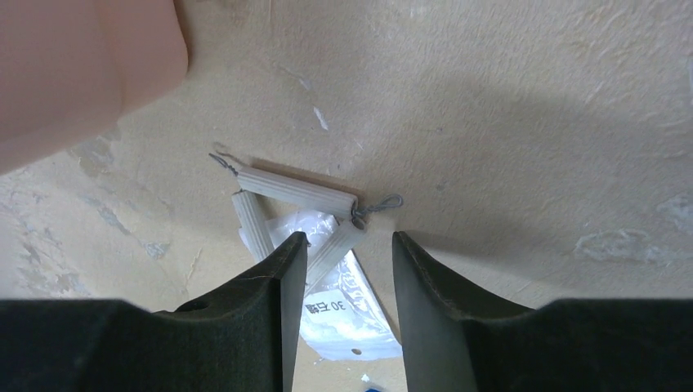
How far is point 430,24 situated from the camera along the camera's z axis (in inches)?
4.33

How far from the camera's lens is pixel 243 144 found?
0.159 meters

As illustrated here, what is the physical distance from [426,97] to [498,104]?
23 millimetres

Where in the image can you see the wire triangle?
(298, 189)

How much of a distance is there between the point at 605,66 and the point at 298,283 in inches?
4.52

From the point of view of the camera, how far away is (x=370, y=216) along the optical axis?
0.502 ft

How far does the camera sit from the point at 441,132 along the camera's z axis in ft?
0.408

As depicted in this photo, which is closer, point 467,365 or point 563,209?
point 467,365

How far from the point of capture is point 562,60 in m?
0.102

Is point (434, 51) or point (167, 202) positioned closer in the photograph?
point (434, 51)

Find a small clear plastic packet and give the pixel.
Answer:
(339, 310)

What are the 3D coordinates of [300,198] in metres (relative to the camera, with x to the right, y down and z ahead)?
(-0.023, -0.001, 0.154)

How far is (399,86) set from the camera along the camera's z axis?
12.2 centimetres

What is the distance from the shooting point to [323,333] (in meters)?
0.200

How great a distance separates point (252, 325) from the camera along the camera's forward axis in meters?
0.068

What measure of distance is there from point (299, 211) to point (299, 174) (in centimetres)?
1.8

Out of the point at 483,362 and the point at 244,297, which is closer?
the point at 483,362

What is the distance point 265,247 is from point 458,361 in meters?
0.129

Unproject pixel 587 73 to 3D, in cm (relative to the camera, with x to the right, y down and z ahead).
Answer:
(6.7, -3.7, 10.1)
